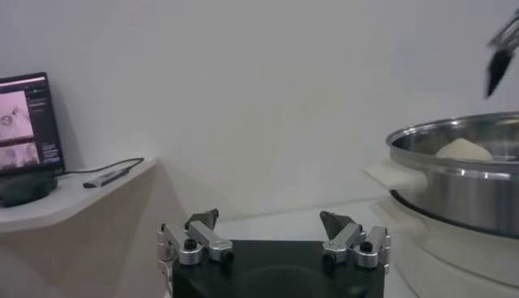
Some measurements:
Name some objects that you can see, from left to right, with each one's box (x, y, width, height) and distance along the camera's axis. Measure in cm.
black laptop: [0, 73, 65, 123], 67.0 cm
metal steamer pot: [366, 113, 153, 126], 25.3 cm

